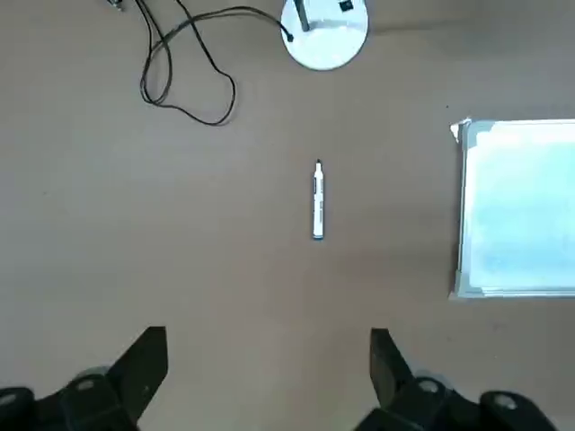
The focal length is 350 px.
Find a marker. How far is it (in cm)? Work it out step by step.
Location: (317, 200)
Edge pixels: (318, 159), (318, 240)
Size in the image = 240 - 159 = 81 px
Real size: about 13.8 cm
Depth = focal length * real size / size in the image = 350 * 13.8 / 81 = 59.6 cm
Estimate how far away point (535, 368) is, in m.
0.614
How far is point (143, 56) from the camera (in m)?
0.585
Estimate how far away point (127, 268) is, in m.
0.631
